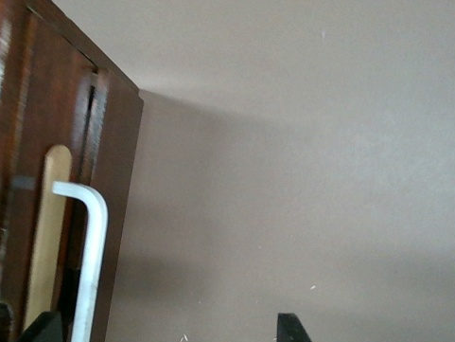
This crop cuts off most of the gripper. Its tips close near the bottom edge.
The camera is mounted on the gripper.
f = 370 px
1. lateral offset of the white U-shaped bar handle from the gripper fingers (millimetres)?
left: 45 mm
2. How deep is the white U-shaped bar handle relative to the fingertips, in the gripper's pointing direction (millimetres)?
52 mm
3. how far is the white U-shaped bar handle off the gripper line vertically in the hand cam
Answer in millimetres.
up: 52 mm
